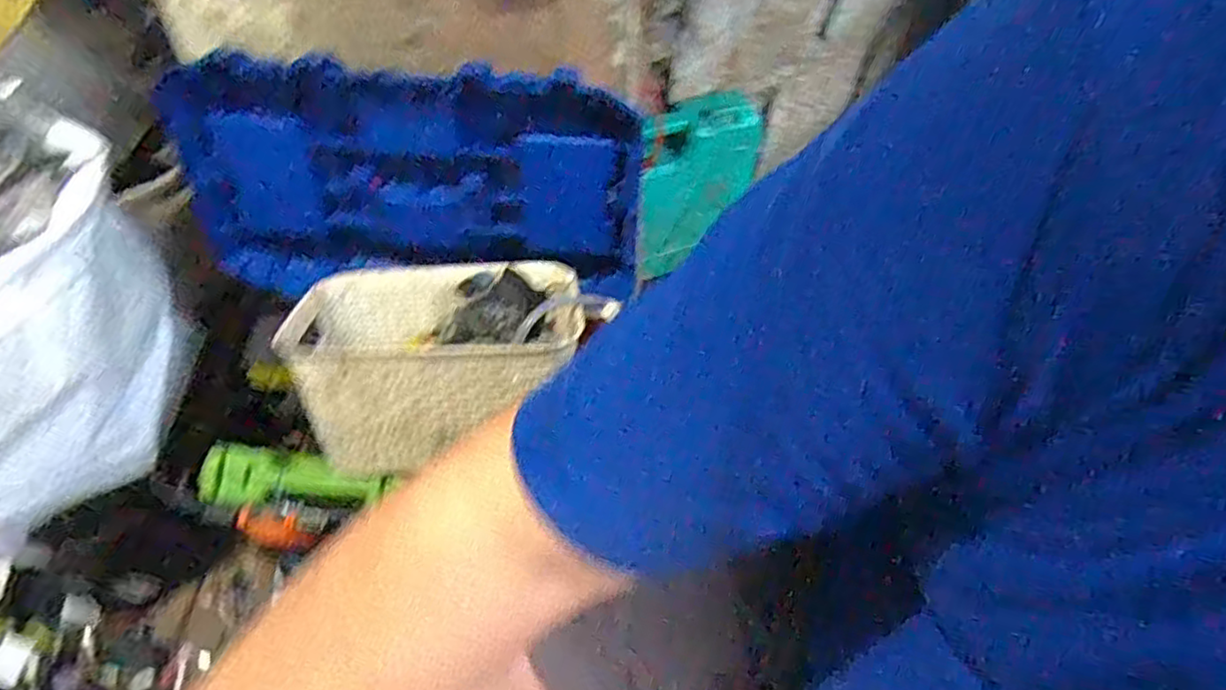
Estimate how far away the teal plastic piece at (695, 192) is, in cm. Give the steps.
Endpoints: (682, 100), (670, 272)
True size ≈ 23.1 cm
Size in pixels = sqrt((682 - 670)^2 + (272 - 100)^2) = 172 px
Focal length ≈ 680 px
Depth = focal length * true size / size in pixels = 680 * 23.1 / 172 = 91.3 cm
